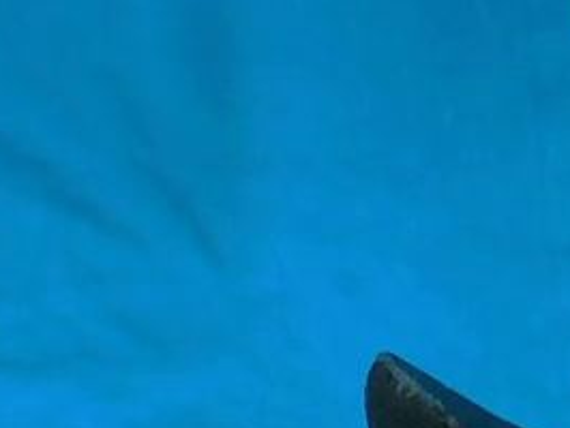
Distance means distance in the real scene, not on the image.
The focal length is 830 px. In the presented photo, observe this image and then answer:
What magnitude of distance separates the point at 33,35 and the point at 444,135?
0.14 metres

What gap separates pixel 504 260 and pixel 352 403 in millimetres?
73

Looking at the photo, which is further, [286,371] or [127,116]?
[286,371]

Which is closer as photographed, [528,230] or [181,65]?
[181,65]

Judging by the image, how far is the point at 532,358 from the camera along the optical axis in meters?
0.30

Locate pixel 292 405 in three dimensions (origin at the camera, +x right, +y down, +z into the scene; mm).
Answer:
(2, 70, 302)

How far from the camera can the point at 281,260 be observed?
0.29 metres

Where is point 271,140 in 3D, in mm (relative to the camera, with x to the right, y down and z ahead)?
(-5, -24, 278)

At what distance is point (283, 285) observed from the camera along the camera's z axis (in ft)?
0.95

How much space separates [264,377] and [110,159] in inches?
3.77

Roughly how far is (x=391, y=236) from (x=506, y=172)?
0.141 ft

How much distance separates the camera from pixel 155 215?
280mm

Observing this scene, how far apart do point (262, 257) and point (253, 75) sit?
0.06 meters

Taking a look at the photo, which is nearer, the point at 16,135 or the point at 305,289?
the point at 16,135

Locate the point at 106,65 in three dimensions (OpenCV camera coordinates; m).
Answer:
(-0.058, -0.048, 0.267)

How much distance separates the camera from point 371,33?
0.27 m

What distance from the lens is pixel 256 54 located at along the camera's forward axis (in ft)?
0.89

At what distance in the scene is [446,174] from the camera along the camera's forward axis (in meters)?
0.29

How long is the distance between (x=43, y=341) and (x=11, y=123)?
78mm

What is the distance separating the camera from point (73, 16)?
0.26 meters

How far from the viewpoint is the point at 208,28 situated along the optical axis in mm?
268
